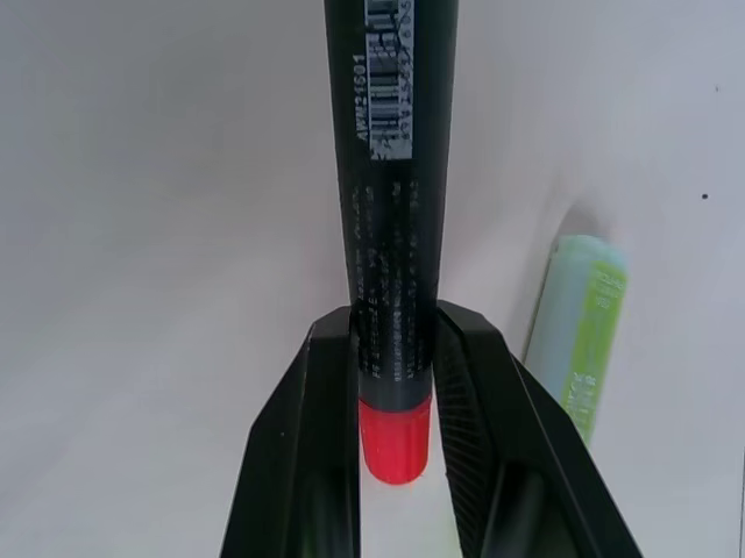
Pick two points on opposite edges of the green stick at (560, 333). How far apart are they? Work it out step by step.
True size ≈ 2.5 cm
Edges: (531, 327), (611, 345)
Size in pixels = √((611 - 531)² + (345 - 327)²) = 82 px
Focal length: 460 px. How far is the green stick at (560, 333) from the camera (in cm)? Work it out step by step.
Distance from the camera = focal length × true size / size in pixels = 460 × 2.5 / 82 = 14.0 cm
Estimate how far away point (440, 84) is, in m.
0.064
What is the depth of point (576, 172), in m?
0.139
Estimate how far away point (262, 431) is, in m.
0.063
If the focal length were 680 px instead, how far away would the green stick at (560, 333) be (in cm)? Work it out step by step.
Distance from the camera = focal length × true size / size in pixels = 680 × 2.5 / 82 = 20.7 cm
